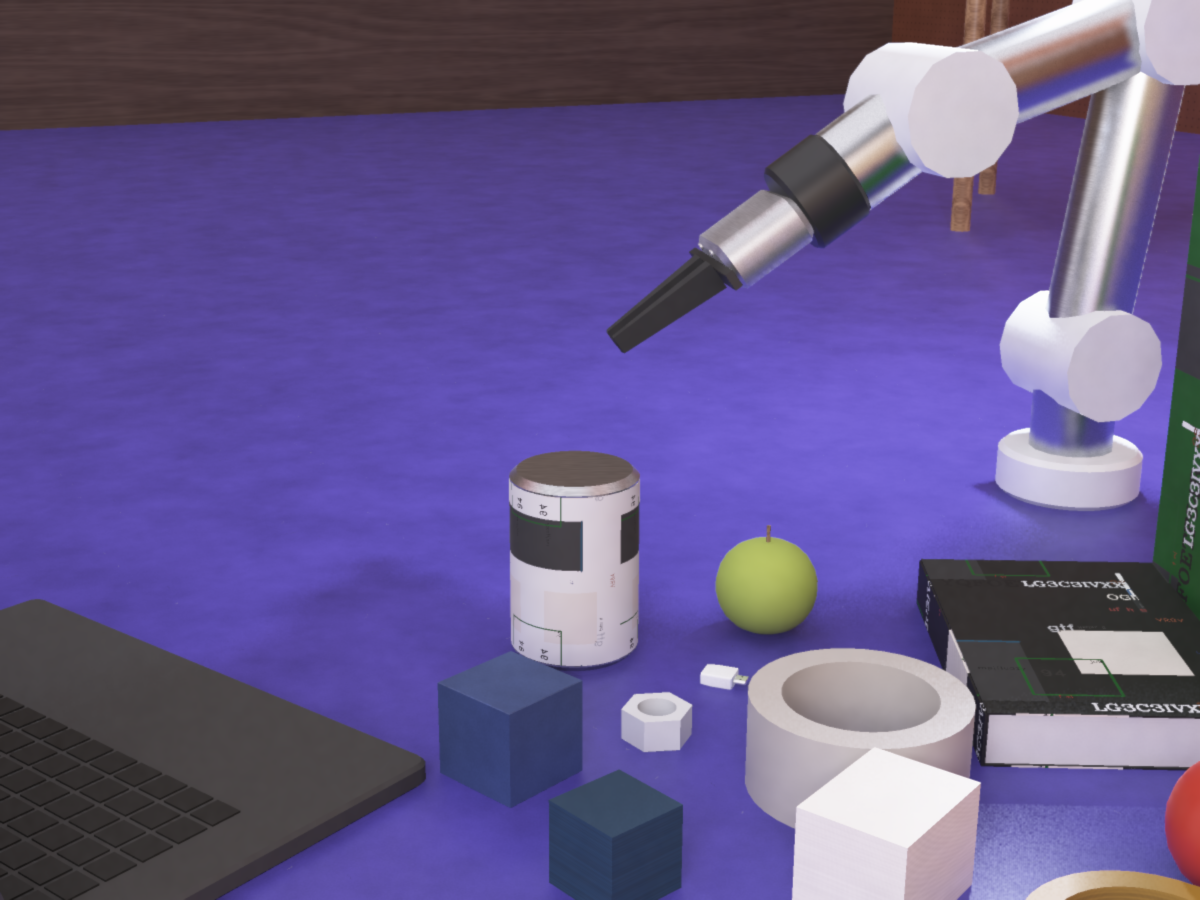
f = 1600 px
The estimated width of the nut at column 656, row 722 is 36 mm.
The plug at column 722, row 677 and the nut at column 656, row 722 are 83 mm apart.
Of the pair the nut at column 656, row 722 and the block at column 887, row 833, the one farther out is the nut.
